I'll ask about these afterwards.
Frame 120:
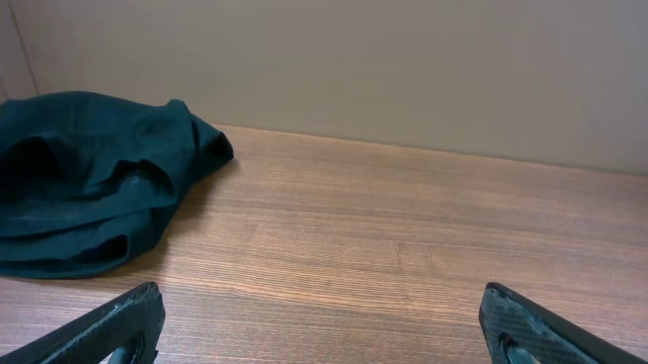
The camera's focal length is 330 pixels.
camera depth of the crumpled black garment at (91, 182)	357 millimetres
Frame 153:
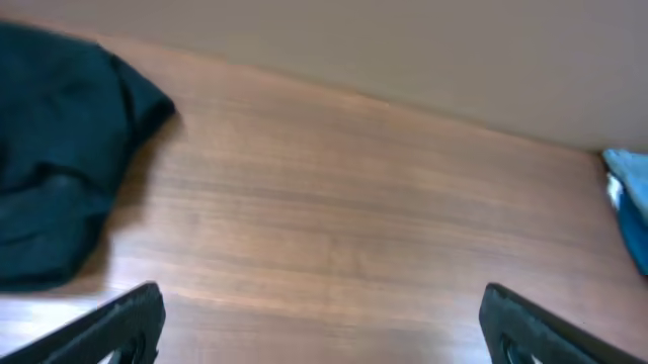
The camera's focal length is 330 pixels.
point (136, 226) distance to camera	362 millimetres
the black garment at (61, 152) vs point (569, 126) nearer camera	the black garment at (61, 152)
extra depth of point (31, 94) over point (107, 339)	285 millimetres
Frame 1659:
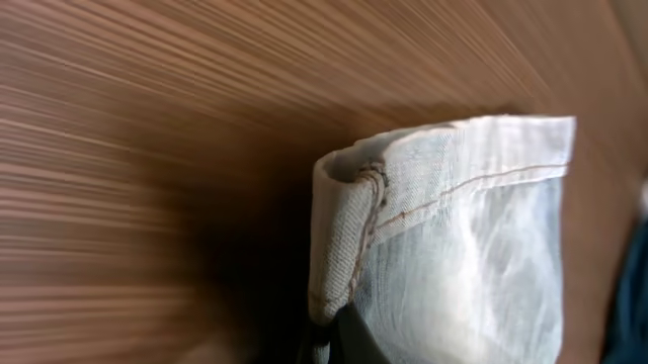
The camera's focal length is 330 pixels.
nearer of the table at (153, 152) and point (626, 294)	the table at (153, 152)
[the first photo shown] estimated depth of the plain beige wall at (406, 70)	551 millimetres
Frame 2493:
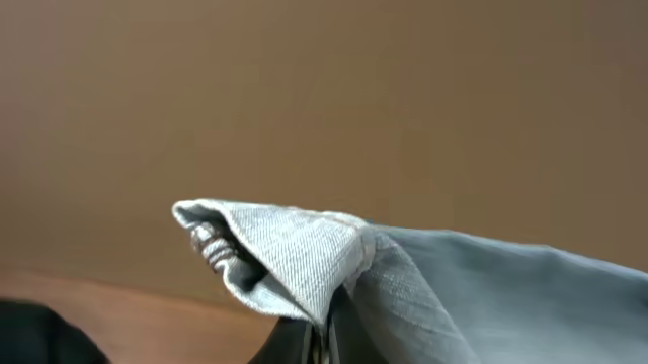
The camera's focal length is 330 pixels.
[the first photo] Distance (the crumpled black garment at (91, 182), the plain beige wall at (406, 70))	478 millimetres
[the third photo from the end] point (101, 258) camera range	336 millimetres
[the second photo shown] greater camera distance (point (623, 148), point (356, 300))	point (623, 148)
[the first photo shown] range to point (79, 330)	65 millimetres
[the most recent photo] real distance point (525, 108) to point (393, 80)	163 millimetres
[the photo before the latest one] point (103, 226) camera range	75 millimetres
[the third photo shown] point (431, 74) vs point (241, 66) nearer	point (241, 66)
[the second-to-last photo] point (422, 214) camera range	140 millimetres
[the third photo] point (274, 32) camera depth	95 millimetres
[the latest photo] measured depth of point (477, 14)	333 millimetres
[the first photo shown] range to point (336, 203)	435 millimetres
